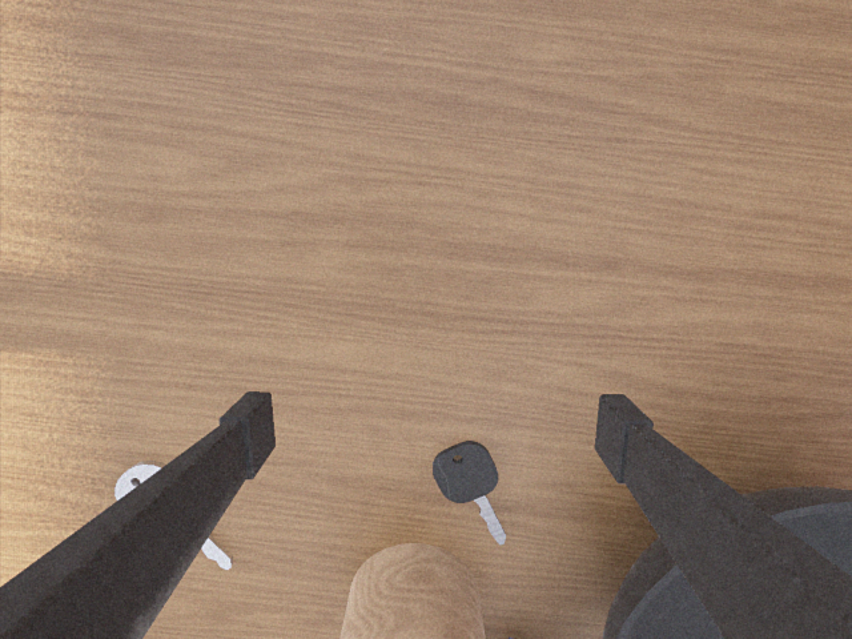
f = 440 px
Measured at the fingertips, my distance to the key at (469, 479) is 8 cm.
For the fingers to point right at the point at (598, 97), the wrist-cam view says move up.
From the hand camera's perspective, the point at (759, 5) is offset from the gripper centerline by 11 cm up.
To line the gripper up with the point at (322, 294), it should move 4 cm left and 2 cm up.
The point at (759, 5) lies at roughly 14 cm from the camera.
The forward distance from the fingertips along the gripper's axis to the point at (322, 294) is 6 cm.
